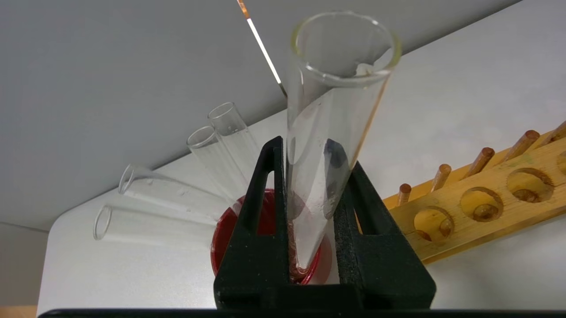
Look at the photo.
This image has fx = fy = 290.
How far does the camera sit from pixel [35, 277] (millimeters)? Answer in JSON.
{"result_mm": 403}

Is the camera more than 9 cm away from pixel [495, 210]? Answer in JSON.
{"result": true}

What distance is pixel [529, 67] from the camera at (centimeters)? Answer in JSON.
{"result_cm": 28.5}

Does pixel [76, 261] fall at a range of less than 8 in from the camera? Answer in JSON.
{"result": false}

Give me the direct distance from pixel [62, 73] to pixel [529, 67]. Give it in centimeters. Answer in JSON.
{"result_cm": 44.5}

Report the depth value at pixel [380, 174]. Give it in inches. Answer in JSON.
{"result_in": 11.2}

